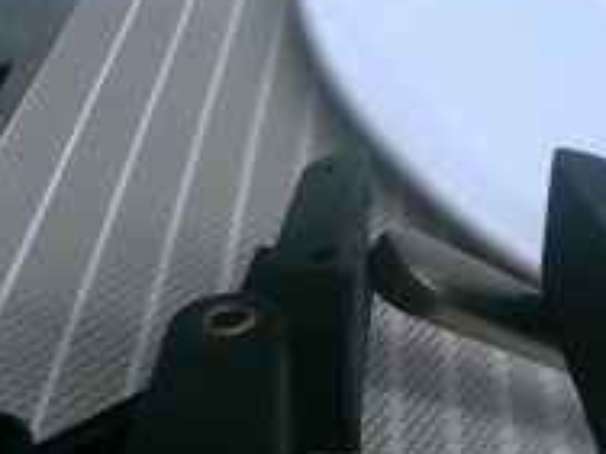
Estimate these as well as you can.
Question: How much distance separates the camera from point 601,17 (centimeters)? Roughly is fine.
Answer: 25 cm

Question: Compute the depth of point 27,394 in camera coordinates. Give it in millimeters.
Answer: 119 mm

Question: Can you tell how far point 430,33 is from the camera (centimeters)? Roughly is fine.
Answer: 21 cm

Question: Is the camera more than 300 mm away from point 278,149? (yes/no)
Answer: no

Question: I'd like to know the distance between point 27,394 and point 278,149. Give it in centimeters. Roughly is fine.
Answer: 7 cm

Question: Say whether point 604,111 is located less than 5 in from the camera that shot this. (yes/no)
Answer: no

